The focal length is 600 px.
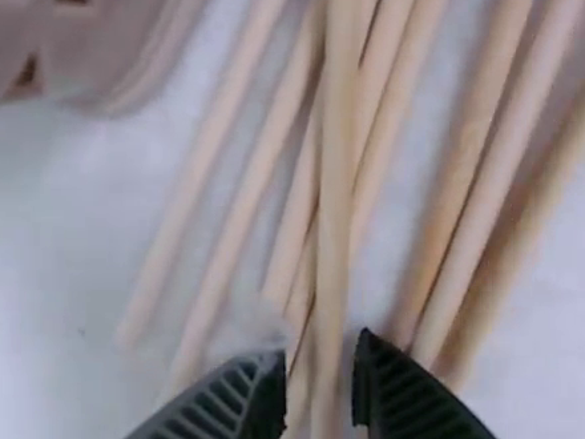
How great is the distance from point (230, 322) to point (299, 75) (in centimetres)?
6.5

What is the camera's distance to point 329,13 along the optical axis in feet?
0.419

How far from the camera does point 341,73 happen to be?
0.422 ft

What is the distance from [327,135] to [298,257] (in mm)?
31

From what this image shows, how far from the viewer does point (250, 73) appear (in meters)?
0.140

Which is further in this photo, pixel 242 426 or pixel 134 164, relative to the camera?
pixel 134 164

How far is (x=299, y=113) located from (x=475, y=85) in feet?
0.132

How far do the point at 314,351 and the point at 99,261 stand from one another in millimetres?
63

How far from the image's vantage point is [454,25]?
128 millimetres

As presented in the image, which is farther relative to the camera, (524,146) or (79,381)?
(79,381)

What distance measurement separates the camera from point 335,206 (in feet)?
0.446

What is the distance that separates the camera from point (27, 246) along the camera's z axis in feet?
0.548

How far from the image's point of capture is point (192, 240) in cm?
15.7

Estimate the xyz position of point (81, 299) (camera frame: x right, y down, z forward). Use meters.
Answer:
(-0.058, 0.022, 0.167)

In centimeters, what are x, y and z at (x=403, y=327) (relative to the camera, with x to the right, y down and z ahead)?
(2.7, 2.6, 14.3)

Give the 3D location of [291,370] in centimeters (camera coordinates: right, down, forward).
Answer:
(0.0, 3.7, 14.4)

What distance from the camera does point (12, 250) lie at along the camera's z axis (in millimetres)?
168

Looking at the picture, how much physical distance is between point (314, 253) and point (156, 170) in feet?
0.150

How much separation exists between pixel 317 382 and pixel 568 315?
0.058 metres

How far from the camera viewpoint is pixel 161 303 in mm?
162
